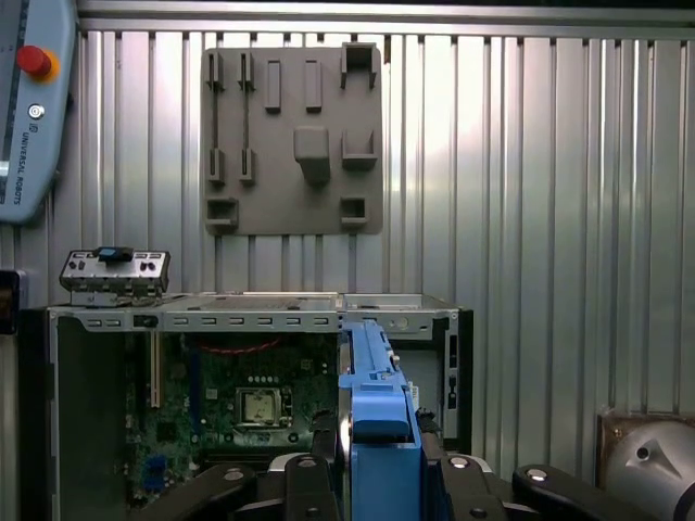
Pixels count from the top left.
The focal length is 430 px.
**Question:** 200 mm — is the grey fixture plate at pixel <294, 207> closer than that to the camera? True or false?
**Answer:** false

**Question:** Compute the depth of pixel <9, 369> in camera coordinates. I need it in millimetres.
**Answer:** 508

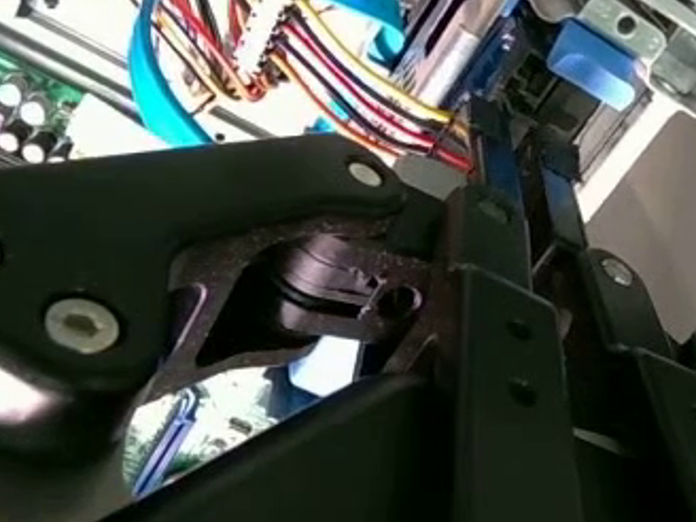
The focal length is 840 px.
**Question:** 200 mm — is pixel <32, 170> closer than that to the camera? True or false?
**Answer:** true

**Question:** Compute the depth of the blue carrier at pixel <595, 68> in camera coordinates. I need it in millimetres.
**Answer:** 148

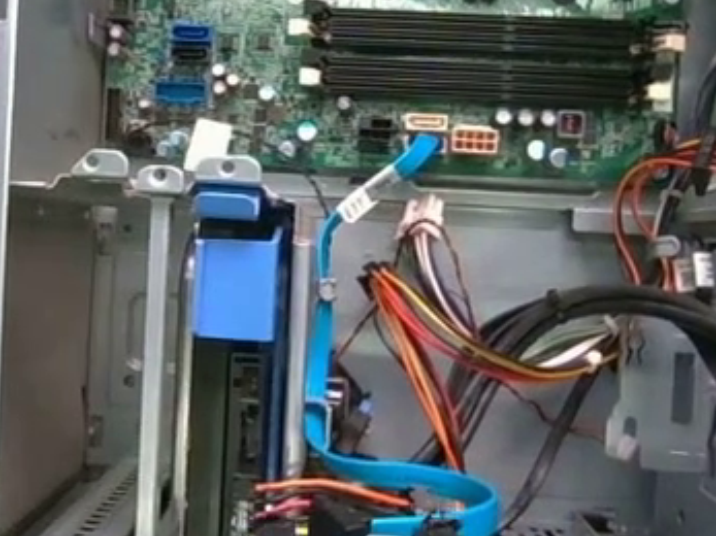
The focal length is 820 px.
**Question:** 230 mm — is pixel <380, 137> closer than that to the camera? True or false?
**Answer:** false

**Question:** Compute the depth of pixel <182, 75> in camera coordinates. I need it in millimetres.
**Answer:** 351

